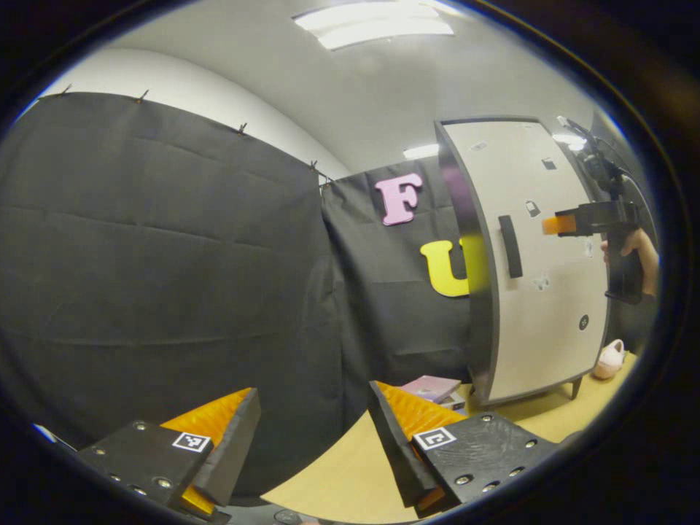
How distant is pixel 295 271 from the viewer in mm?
1050

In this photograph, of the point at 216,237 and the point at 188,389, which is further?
the point at 216,237

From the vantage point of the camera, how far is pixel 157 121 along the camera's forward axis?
1.677ft

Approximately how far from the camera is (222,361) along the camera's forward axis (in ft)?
1.968

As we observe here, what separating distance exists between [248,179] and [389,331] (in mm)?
1045

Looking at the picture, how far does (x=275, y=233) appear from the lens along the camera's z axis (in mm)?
1003

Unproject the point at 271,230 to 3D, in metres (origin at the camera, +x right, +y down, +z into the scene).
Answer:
(-0.343, -0.162, 0.980)

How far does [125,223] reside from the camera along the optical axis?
0.418 m

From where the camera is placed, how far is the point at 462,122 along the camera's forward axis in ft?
1.659

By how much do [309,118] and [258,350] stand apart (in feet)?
8.691

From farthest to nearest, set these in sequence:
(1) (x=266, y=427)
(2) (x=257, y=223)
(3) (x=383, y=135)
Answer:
1. (3) (x=383, y=135)
2. (2) (x=257, y=223)
3. (1) (x=266, y=427)

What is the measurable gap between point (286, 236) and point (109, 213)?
2.567 ft

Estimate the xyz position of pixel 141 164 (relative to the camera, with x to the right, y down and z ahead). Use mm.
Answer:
(-660, -384, 466)

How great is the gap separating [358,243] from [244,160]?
2.554 feet

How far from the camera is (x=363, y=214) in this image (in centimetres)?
136.6

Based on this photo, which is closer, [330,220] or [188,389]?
[188,389]

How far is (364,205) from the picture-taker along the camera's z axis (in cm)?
138.5

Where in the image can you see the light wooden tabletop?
[351, 474]
